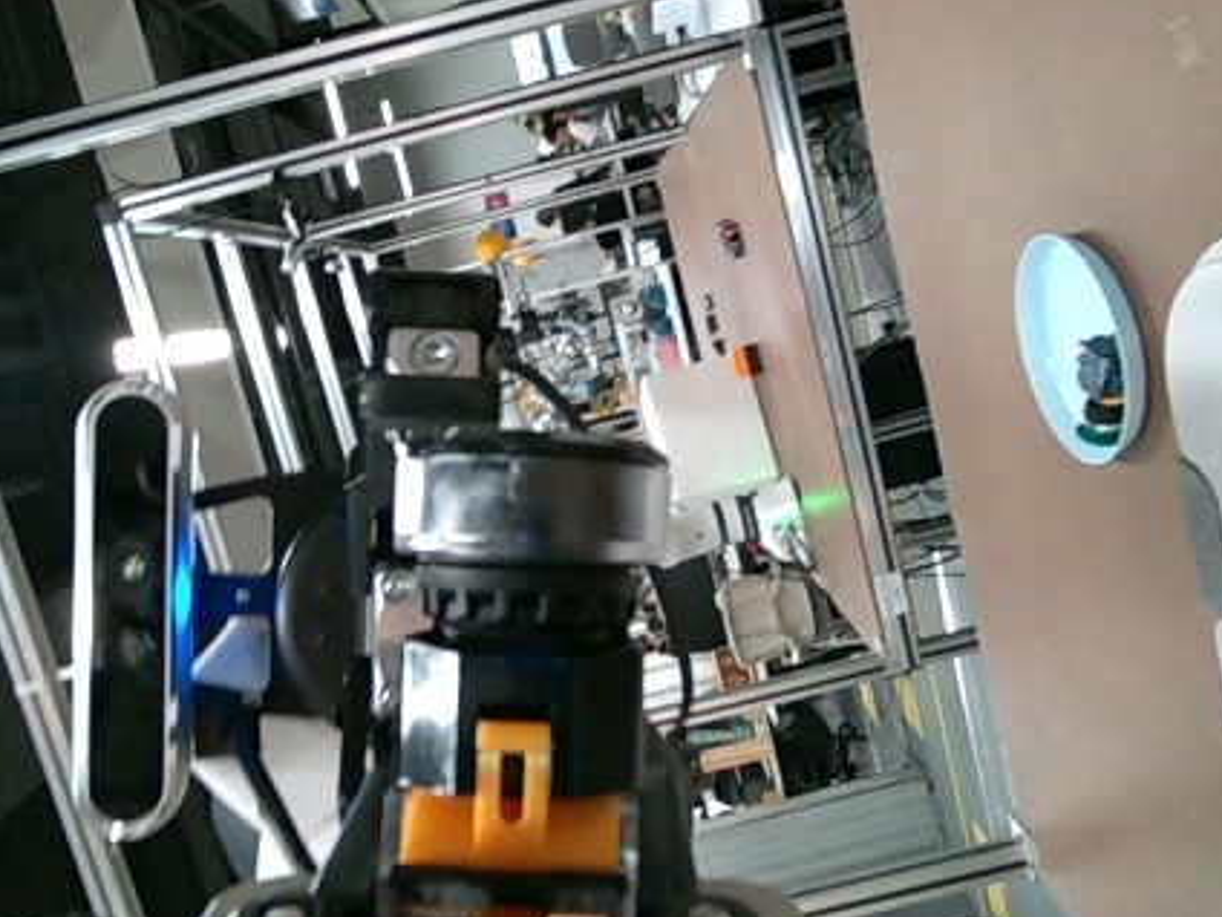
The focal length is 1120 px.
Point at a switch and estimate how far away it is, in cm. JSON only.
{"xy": [511, 808], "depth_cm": 12.5}
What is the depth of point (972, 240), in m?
1.086
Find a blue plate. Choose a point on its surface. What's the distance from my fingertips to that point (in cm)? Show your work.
Where the fingertips would meet: pixel (530, 837), depth: about 16.4 cm
Blue plate: pixel (1082, 353), depth: about 84.7 cm
Ahead = object depth - fingertip depth = 84.7 - 16.4 = 68.3 cm
Right of the fingertips: about 37.5 cm
Down from the fingertips: about -11.9 cm
Distance = sqrt(ahead^2 + right^2 + down^2) = sqrt(68.3^2 + 37.5^2 + (-11.9)^2) = 78.8 cm
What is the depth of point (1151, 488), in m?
0.818
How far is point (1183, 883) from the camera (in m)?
0.915
